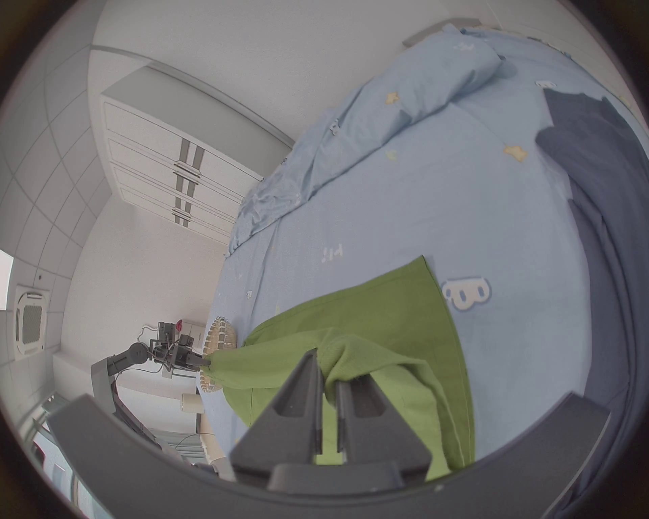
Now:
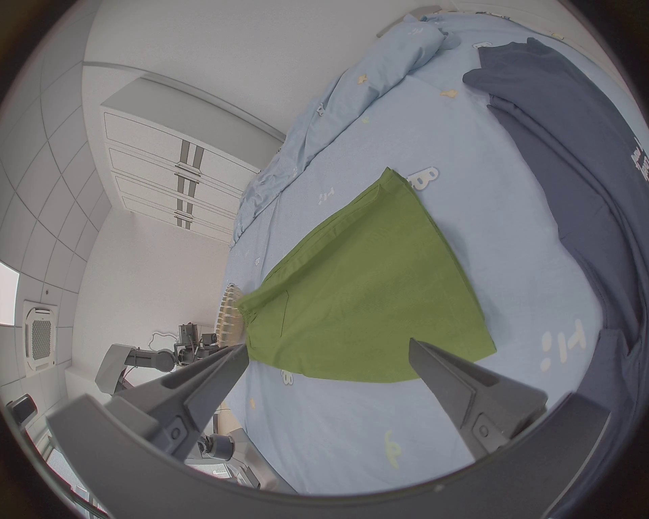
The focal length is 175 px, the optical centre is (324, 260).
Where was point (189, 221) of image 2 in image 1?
[187, 220]
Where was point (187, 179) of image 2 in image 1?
[186, 179]
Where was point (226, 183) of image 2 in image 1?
[227, 187]
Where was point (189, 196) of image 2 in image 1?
[187, 195]
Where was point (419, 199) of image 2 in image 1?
[456, 325]
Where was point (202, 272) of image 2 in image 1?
[197, 270]
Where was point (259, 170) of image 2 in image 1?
[261, 178]
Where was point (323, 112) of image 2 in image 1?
[337, 130]
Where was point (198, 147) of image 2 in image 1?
[198, 147]
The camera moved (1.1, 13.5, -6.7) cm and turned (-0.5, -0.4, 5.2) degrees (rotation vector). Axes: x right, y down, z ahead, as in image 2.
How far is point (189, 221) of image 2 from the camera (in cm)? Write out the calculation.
Same point in image 1: (187, 220)
Lens distortion: too large to triangulate
Estimated depth ≈ 185.1 cm
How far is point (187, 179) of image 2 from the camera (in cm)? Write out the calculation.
Same point in image 1: (186, 179)
Lens distortion: too large to triangulate
Estimated depth ≈ 124.5 cm
